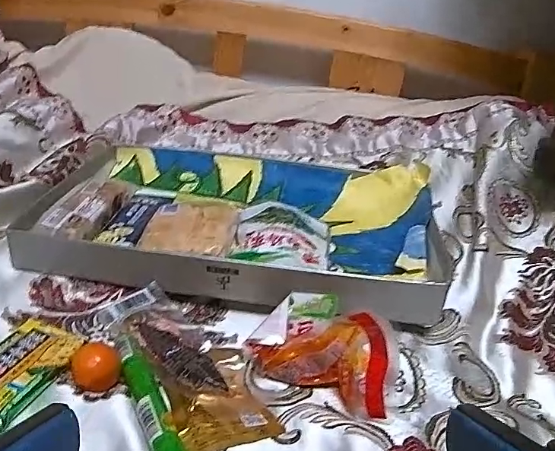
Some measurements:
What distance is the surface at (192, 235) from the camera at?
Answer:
18.7 in.
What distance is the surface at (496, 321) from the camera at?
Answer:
18.1 in.
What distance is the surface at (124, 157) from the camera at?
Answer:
25.8 in.
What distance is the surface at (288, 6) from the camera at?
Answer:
35.4 in.
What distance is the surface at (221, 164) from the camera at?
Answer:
25.7 in.
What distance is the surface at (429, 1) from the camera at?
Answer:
36.0 in.
